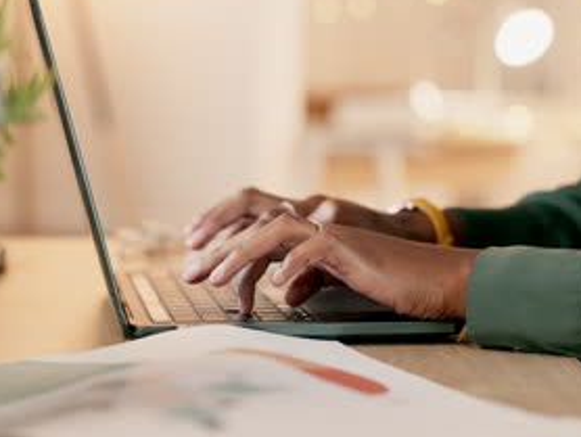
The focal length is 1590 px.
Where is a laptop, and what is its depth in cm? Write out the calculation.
Position in the image: (212, 304)
Opposite edges: (32, 19), (446, 337)
Size in pixels = sqrt((446 - 32)^2 + (337 - 19)^2) = 522 px
Actual size: about 31.1 cm
Distance = focal length * actual size / size in pixels = 1590 * 31.1 / 522 = 94.7 cm
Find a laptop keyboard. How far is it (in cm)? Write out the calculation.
Position in the image: (203, 302)
Opposite edges: (134, 287), (312, 318)
Size in pixels = sqrt((312 - 134)^2 + (318 - 287)^2) = 181 px
Actual size: about 11.1 cm
Distance = focal length * actual size / size in pixels = 1590 * 11.1 / 181 = 97.5 cm
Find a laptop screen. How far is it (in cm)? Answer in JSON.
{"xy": [78, 157], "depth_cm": 91.9}
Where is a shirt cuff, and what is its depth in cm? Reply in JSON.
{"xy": [533, 302], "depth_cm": 88.2}
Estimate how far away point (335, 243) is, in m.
0.909
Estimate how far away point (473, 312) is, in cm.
88.5
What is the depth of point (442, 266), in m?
0.908
